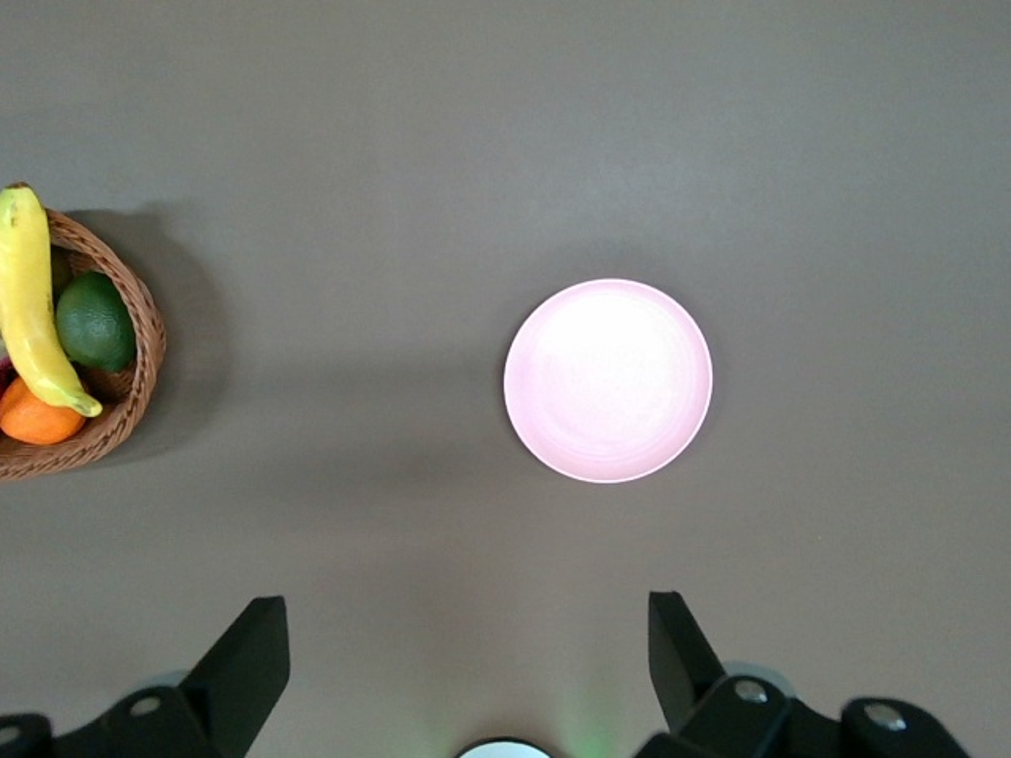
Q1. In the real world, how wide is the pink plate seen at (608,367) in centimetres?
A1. Roughly 20.0cm

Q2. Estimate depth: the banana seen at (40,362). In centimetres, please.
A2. Roughly 51.6cm

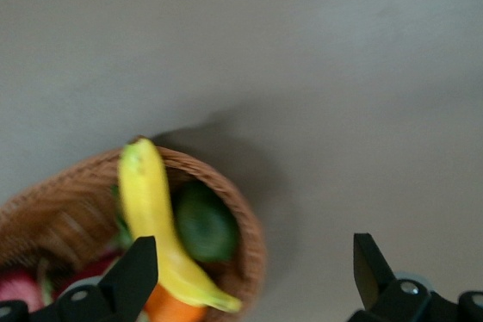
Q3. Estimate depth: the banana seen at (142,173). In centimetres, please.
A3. Roughly 30.6cm

